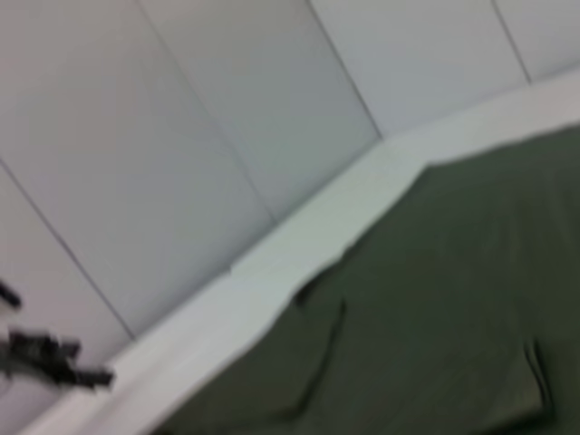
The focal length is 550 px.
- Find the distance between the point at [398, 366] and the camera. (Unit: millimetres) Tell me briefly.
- From the lens, the point at [398, 366] is about 454 mm away.
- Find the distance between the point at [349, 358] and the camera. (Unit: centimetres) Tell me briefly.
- The point at [349, 358] has a depth from the camera of 50.9 cm.
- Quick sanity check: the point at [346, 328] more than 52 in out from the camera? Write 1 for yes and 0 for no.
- 0
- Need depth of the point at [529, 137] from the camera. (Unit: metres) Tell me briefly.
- Looking through the camera, the point at [529, 137] is about 0.795 m away.
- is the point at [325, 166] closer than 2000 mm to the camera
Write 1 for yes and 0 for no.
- 1
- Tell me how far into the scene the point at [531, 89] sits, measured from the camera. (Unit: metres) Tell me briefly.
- In camera coordinates, the point at [531, 89] has a depth of 1.043 m.
